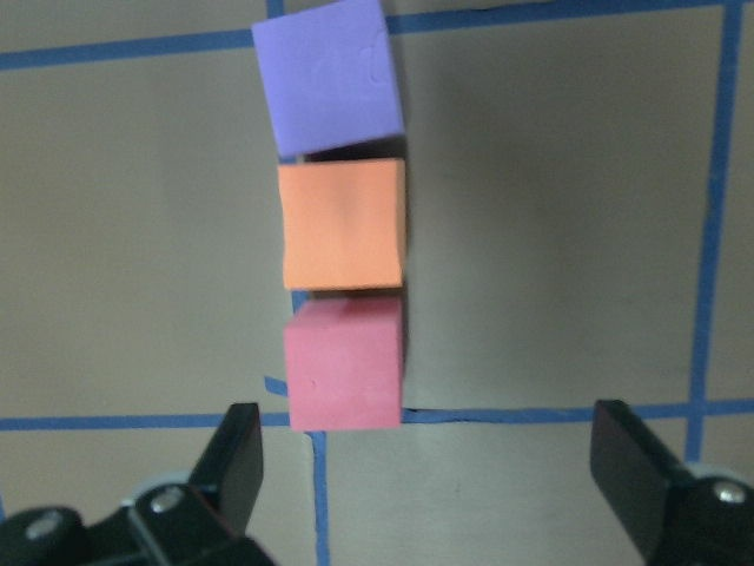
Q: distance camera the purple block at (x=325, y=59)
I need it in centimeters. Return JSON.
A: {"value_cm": 23.3}
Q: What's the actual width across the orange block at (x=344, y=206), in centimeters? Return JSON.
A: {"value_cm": 5.9}
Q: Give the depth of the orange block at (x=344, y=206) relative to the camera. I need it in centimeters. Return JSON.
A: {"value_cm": 25.6}
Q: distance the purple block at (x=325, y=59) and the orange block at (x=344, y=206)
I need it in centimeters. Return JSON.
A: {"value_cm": 6.4}
